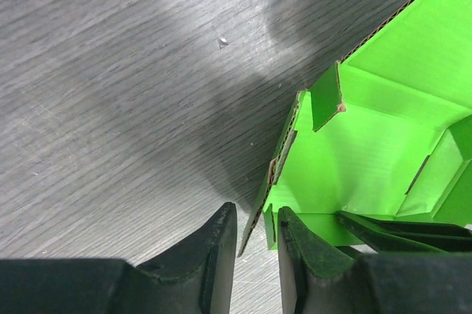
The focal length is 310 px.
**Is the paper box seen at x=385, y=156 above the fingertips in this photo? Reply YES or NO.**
YES.

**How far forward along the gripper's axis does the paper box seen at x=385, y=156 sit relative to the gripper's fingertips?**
Approximately 5.4 centimeters.

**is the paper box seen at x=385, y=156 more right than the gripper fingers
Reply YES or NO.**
YES.

